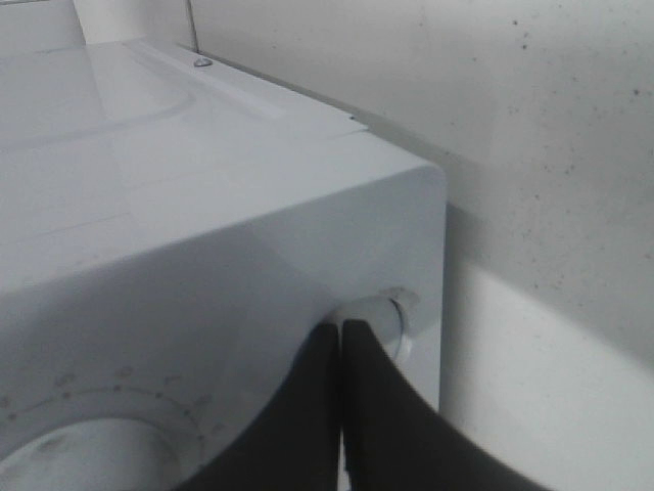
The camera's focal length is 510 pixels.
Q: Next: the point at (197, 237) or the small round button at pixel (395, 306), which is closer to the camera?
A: point at (197, 237)
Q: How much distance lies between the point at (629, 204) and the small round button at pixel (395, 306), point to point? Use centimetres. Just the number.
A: 5.6
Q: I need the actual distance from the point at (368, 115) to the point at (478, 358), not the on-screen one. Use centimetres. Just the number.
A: 8.7
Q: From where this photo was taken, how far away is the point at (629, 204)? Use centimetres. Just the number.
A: 10.1
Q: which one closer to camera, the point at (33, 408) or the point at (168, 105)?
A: point at (33, 408)
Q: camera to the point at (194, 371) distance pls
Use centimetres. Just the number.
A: 10.0
